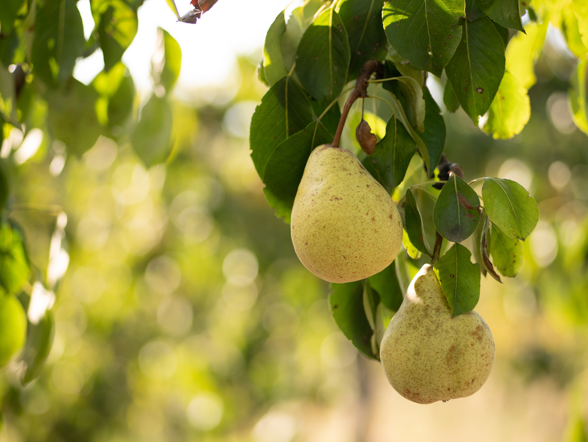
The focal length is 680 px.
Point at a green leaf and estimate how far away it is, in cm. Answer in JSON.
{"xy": [477, 67], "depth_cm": 44.3}
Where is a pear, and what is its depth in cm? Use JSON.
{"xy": [435, 345], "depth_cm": 41.3}
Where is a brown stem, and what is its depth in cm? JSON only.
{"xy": [358, 93], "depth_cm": 42.7}
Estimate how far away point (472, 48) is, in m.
0.45
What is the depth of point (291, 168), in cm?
45.3
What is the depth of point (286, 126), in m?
0.47
